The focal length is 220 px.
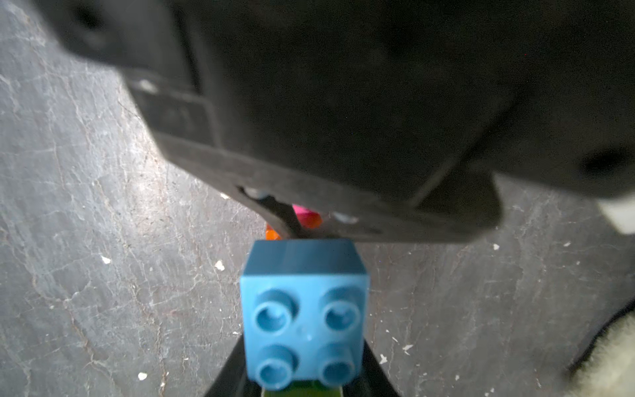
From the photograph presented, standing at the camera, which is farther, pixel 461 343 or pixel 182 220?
pixel 461 343

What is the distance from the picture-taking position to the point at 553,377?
24.2 cm

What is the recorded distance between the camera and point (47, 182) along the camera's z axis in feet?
0.422

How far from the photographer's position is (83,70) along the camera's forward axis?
116mm

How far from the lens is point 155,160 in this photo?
0.132 m

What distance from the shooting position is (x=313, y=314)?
60 millimetres

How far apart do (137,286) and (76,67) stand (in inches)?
4.96

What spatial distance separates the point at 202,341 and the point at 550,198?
29.2cm

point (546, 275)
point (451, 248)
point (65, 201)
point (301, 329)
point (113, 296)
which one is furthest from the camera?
point (546, 275)

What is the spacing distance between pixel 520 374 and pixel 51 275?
42.1 cm

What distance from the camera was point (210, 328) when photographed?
0.170m

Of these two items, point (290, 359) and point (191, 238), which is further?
point (191, 238)

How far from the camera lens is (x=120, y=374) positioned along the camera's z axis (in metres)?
0.173

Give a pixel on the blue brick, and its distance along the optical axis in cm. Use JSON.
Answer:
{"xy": [303, 317], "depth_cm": 6.0}

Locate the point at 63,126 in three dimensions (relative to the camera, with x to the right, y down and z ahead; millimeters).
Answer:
(-133, -37, 122)

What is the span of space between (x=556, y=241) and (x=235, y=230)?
26.3cm

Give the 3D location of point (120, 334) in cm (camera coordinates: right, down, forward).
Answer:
(-13.6, 9.2, 16.3)

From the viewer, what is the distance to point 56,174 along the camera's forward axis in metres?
0.128
